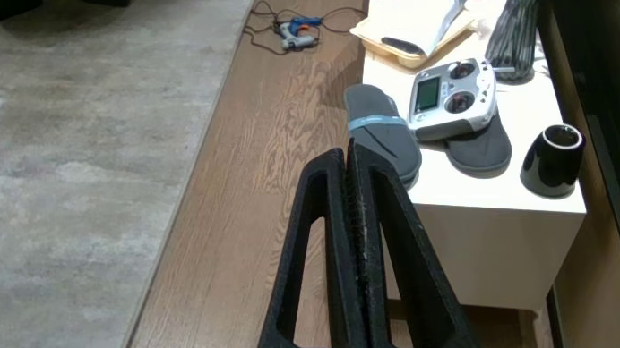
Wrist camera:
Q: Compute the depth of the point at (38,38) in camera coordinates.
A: 2.09 m.
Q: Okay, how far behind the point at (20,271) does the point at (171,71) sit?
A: 0.55 m.
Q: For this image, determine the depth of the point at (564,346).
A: 1.17 m.
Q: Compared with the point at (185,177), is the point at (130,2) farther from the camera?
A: Yes.
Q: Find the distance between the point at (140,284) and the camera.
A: 1.34 m.
